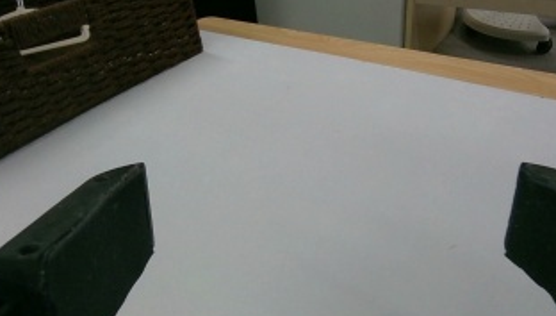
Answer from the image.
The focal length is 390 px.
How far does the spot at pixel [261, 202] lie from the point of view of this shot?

Looks like 31.4 cm.

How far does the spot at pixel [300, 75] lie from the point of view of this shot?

Looks like 47.5 cm.

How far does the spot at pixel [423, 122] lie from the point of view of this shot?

Looks like 36.5 cm.

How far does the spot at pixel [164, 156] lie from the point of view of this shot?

Looks like 38.2 cm.

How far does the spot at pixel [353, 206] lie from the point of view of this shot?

Looks like 29.7 cm.

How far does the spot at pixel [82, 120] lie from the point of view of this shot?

Looks like 46.1 cm.

